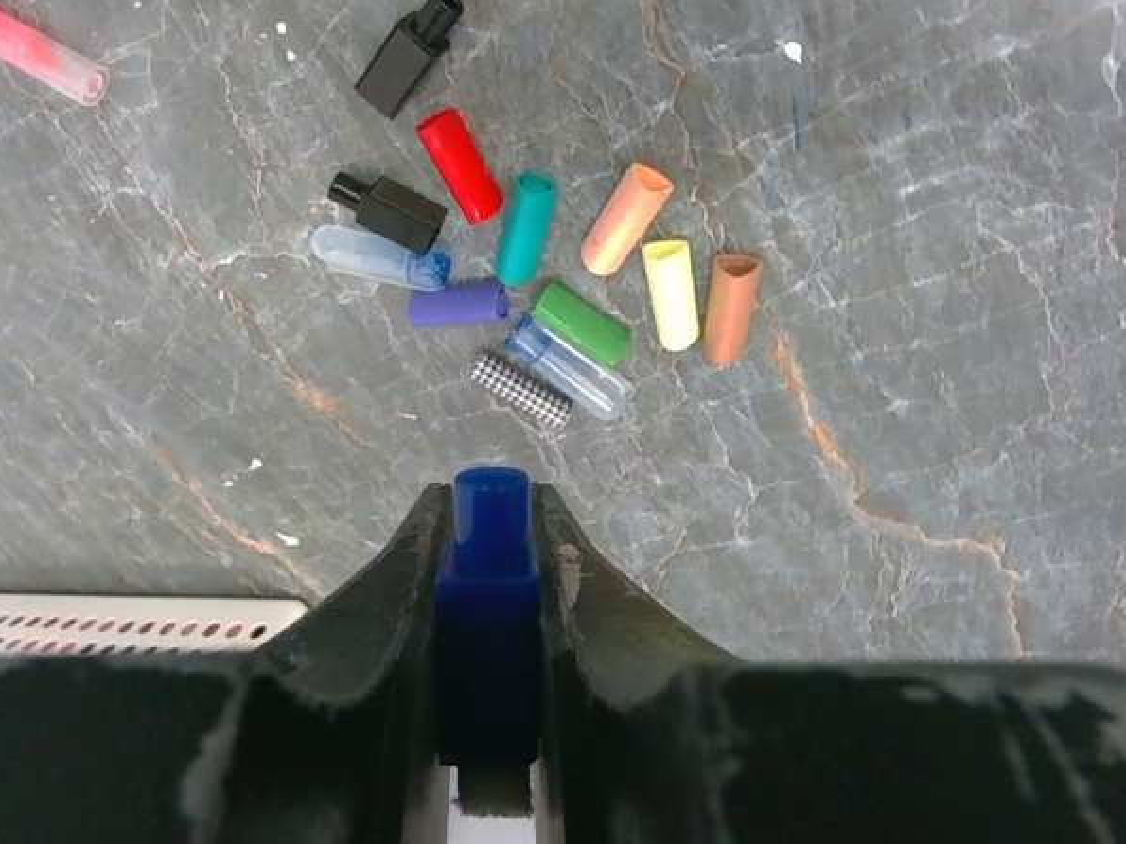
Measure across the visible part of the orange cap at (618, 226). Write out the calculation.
Real size ≈ 3.1 cm
Opposite edges: (590, 269), (655, 171)
Size in the image = sqrt((655 - 590)^2 + (269 - 171)^2) = 118 px
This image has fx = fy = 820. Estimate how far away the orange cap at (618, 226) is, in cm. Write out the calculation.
Distance from the camera = focal length * real size / size in the image = 820 * 3.1 / 118 = 21.5 cm
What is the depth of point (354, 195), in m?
0.236
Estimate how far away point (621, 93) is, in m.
0.205
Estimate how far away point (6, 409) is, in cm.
37.4
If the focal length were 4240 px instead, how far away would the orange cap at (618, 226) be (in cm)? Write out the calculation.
Distance from the camera = focal length * real size / size in the image = 4240 * 3.1 / 118 = 111.4 cm
